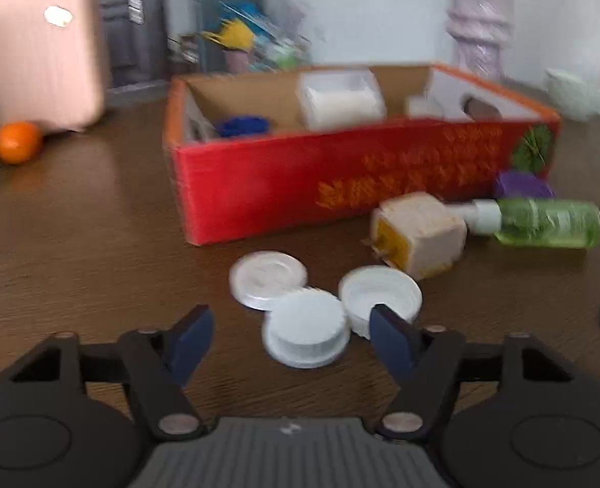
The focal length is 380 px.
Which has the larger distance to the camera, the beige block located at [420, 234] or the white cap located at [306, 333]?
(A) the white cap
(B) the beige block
B
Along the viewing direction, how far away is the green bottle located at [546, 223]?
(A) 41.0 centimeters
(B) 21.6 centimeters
B
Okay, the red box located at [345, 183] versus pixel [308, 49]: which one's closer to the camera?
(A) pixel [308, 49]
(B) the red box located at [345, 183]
B
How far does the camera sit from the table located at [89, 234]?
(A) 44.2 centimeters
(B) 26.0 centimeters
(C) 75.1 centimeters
B
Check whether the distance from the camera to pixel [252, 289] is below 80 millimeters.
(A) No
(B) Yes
A
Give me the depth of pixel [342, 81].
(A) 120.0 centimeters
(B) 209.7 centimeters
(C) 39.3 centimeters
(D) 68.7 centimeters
C
